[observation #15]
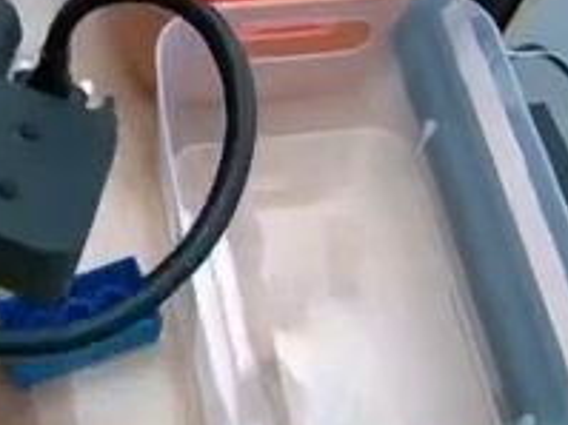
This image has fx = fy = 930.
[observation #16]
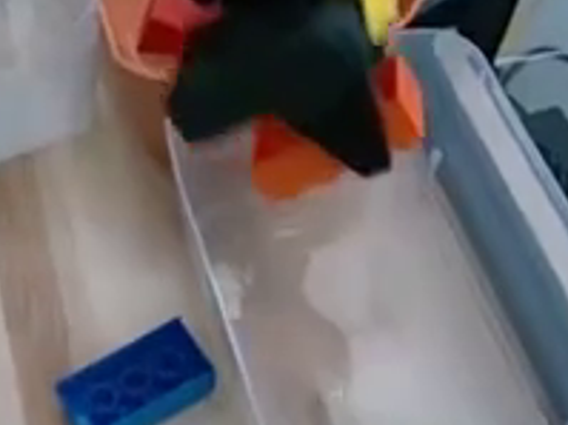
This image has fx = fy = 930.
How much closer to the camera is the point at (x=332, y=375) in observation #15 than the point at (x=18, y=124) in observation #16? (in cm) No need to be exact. 6 centimeters
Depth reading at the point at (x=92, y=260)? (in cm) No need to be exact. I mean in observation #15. Roughly 41 centimeters
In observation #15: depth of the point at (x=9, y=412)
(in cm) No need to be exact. Roughly 36 centimeters
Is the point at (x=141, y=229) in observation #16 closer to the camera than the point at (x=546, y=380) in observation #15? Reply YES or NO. NO
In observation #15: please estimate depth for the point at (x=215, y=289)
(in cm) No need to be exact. Roughly 41 centimeters
